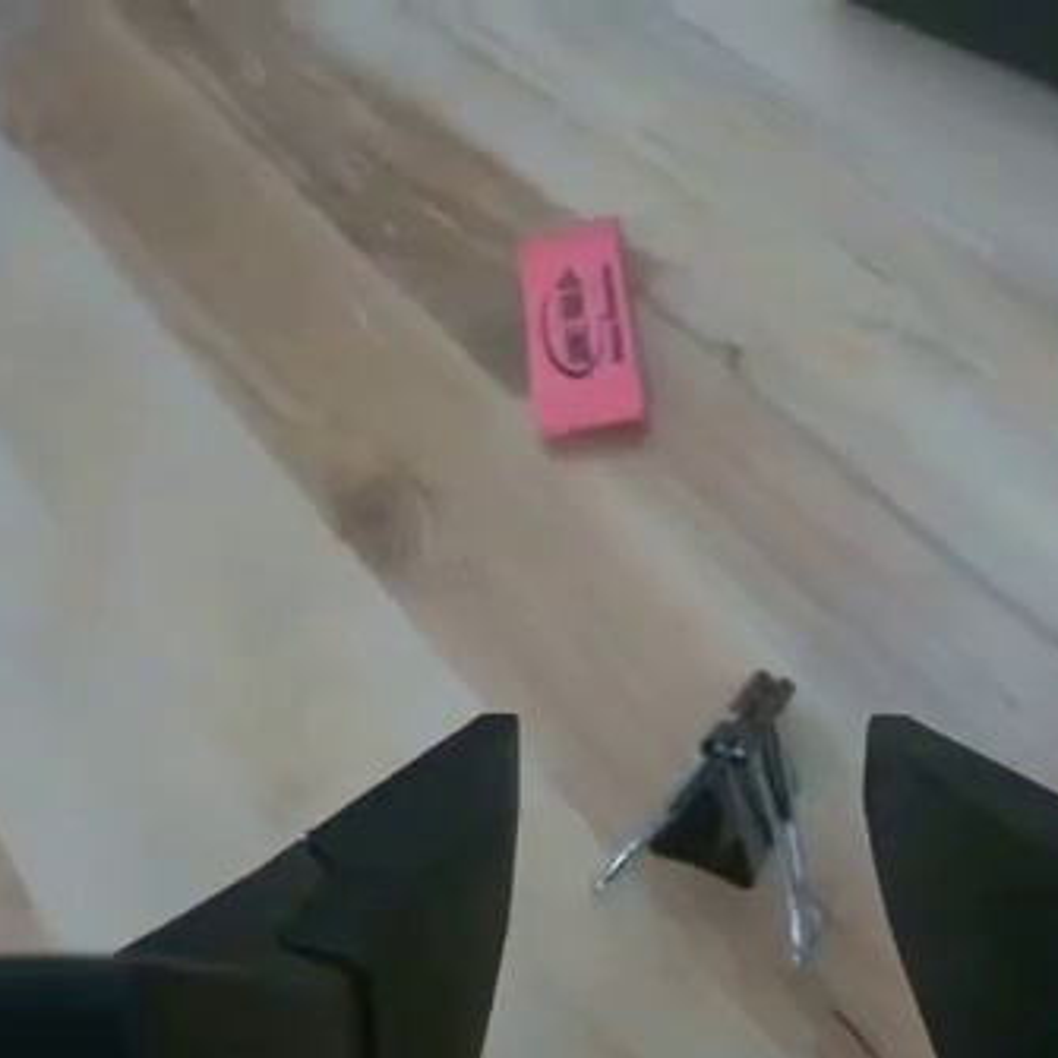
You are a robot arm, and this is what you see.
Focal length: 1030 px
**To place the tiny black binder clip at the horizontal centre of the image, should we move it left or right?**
Left

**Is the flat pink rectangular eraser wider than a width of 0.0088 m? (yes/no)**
Yes

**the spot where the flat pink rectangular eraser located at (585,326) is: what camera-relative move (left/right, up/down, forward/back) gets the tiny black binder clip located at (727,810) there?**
Left by 0.020 m, then up by 0.080 m, then forward by 0.057 m

